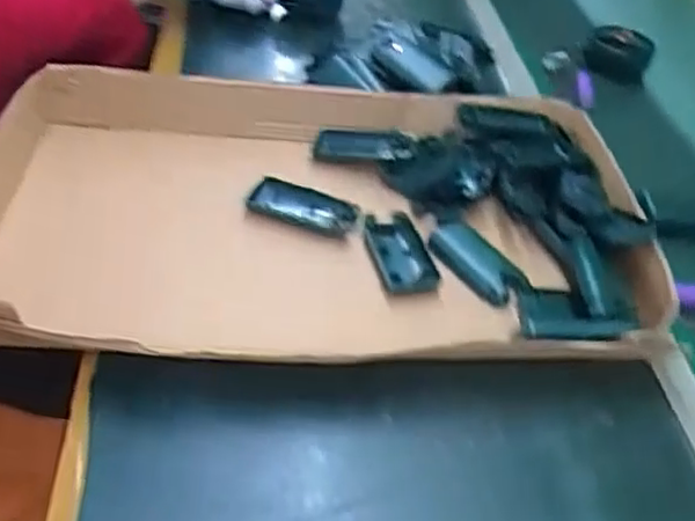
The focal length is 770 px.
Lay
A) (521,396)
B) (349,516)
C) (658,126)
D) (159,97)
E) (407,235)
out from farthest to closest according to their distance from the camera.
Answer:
(658,126), (159,97), (407,235), (521,396), (349,516)

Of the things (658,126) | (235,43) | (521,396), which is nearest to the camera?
(521,396)

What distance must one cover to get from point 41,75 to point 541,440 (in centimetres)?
52.8

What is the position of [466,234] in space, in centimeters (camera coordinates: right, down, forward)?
(10.1, -2.2, 64.5)

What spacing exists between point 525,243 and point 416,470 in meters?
0.262

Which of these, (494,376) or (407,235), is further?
(407,235)

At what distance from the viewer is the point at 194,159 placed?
0.744 metres

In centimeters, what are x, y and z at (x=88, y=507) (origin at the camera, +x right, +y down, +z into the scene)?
(-14.9, 14.2, 45.4)

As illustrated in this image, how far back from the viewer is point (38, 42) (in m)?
0.754

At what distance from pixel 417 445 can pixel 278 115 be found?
369 mm

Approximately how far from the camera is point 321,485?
0.469 metres

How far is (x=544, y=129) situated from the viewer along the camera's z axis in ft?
2.347

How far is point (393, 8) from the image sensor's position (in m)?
1.009

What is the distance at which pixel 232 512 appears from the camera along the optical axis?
458 millimetres

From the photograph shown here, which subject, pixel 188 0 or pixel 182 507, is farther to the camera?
pixel 188 0

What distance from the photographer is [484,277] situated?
1.942 feet

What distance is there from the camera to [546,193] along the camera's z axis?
0.672 metres

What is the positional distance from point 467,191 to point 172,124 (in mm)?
284

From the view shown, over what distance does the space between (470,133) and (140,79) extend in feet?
1.008

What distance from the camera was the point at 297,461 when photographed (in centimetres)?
48.9

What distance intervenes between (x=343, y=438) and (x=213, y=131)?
0.353 meters

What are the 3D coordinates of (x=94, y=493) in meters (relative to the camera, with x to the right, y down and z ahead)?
(-0.148, 0.137, 0.462)

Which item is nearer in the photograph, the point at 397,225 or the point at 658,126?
the point at 397,225
